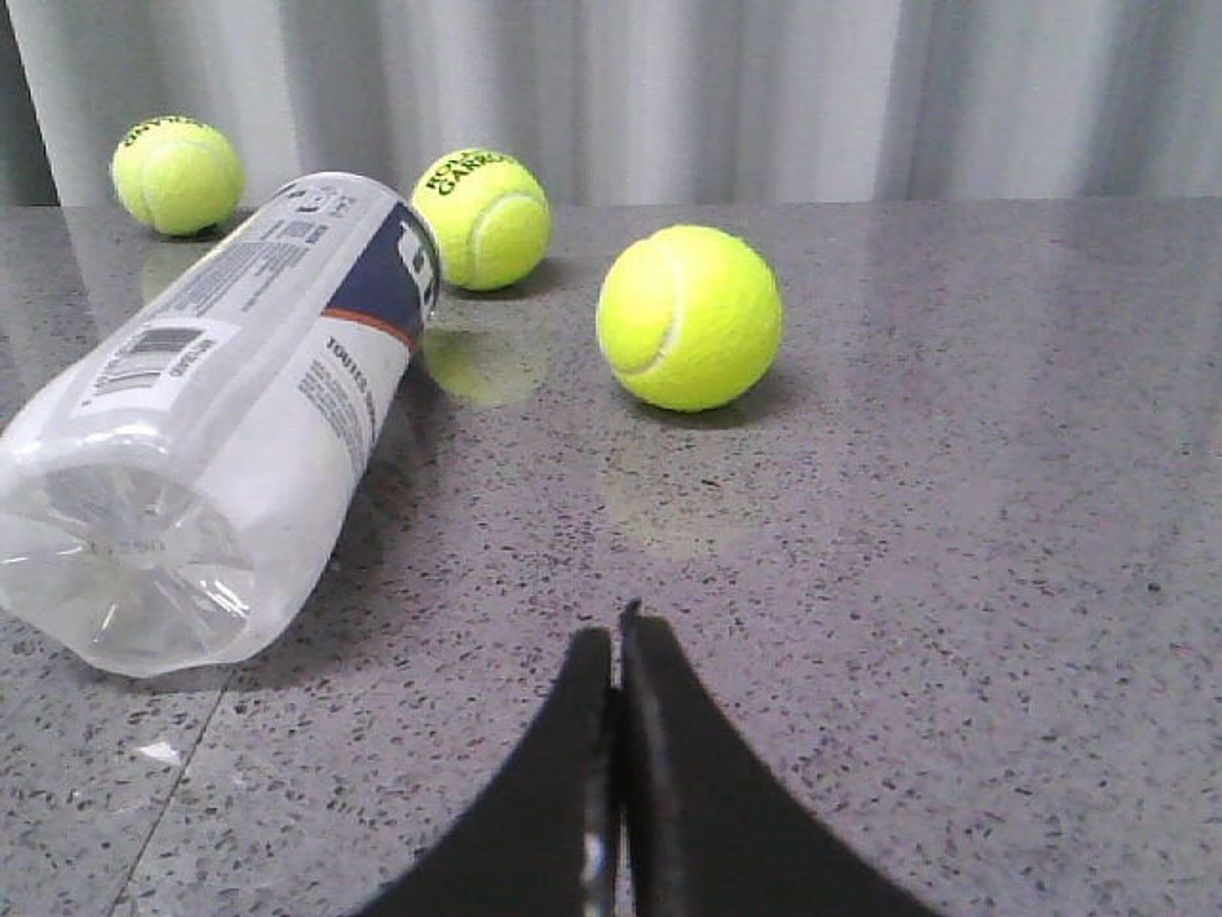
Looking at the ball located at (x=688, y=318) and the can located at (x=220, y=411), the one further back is the ball.
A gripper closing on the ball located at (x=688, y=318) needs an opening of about 65 mm.
